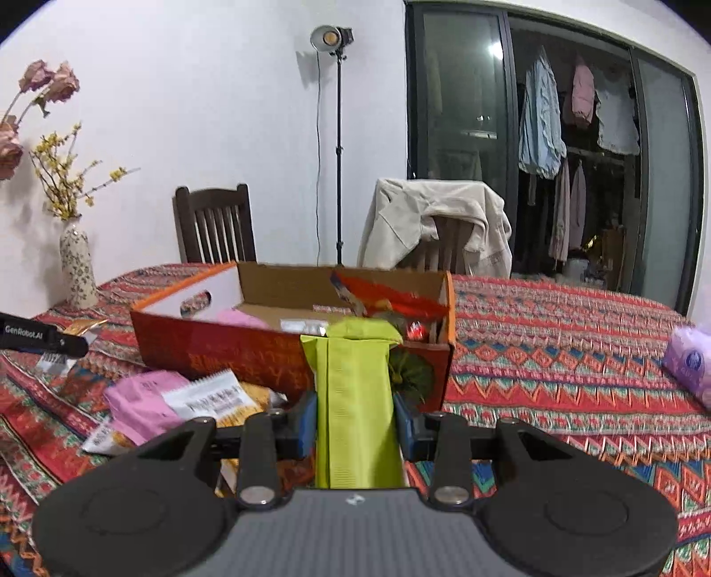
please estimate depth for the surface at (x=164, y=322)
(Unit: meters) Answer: Approximately 0.282 meters.
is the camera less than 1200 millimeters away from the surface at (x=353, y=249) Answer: No.
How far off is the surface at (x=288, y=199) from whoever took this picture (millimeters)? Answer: Approximately 1577 millimeters.
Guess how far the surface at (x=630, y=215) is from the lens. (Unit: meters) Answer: Approximately 2.536 meters.
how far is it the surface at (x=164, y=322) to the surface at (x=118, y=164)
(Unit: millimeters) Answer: Approximately 707 millimeters.
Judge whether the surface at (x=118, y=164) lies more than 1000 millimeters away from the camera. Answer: No.
